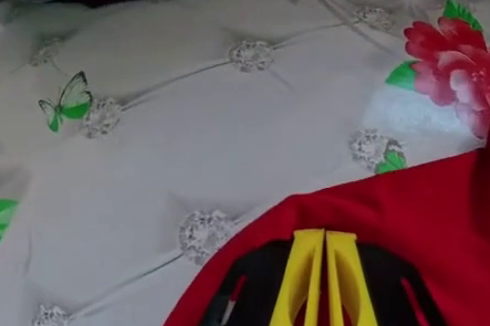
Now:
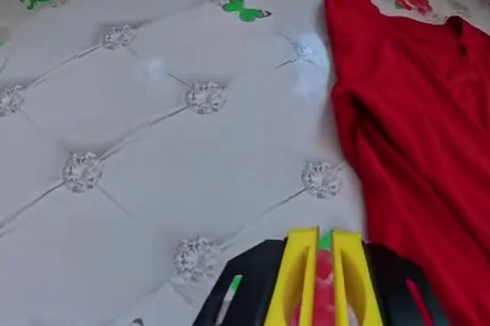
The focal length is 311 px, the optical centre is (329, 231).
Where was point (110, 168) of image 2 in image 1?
out of view
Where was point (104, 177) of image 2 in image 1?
out of view
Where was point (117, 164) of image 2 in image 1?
out of view
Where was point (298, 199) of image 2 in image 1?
out of view
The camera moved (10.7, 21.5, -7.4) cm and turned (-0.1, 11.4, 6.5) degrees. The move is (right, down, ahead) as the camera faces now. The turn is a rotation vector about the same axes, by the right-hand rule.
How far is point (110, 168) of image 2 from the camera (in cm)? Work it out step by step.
Same point in image 1: out of view, so can't triangulate
Depth by eye: about 21.6 cm
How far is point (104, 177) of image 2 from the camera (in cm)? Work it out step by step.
Same point in image 1: out of view, so can't triangulate
Depth by eye: about 21.3 cm
